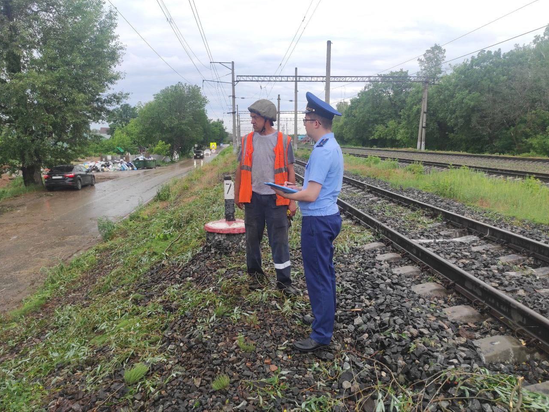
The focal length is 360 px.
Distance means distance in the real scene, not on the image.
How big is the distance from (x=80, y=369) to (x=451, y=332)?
11.1 ft

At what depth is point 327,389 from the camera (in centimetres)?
266

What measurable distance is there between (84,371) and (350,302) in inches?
103

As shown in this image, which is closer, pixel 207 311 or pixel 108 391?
pixel 108 391

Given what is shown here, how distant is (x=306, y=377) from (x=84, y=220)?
11.9 m

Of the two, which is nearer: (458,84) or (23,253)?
(23,253)

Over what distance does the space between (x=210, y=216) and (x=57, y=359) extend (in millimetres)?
4809

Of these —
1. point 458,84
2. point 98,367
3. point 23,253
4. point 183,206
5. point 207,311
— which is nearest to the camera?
point 98,367

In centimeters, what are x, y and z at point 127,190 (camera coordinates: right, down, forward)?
(-841, -87, 2078)

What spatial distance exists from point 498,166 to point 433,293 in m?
16.1

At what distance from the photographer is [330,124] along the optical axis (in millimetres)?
2990

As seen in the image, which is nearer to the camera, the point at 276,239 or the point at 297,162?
the point at 276,239

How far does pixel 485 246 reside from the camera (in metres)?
5.97

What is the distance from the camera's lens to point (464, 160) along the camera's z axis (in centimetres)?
2154

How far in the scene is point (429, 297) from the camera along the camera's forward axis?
13.9 ft

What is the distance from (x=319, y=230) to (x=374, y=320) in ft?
3.84

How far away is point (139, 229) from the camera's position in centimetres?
966

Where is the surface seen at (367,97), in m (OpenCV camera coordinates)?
(15.76, -18.34, 61.20)

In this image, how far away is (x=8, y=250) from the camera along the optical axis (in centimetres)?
891

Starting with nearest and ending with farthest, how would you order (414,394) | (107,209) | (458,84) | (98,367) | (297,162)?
(414,394) < (98,367) < (107,209) < (297,162) < (458,84)

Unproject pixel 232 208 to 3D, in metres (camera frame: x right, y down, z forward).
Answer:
(-0.67, 0.03, 5.74)

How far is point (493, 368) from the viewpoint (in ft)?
9.36

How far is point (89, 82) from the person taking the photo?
63.6 ft
